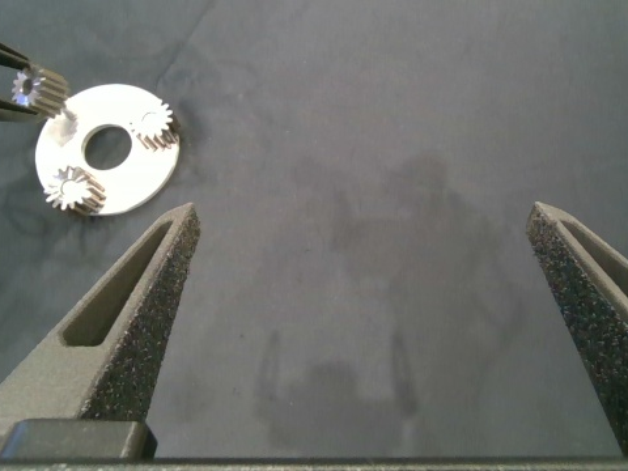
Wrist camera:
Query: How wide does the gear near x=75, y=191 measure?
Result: ~4.0 centimeters
